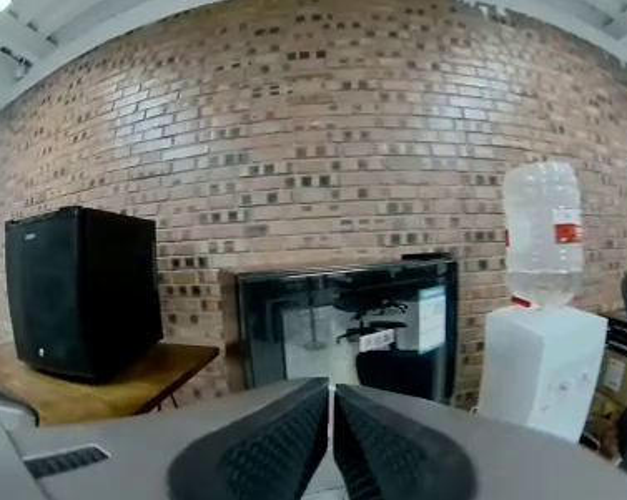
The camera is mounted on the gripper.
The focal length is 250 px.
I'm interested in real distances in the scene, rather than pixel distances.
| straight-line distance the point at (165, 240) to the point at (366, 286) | 1010 mm |
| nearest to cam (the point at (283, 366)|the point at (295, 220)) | The point at (283, 366) |
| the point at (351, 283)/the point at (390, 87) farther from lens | The point at (390, 87) |
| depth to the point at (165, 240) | 1029 mm |
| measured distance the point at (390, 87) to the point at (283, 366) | 1144 mm |
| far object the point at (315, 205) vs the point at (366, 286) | The point at (315, 205) |
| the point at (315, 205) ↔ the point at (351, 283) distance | 694 mm |
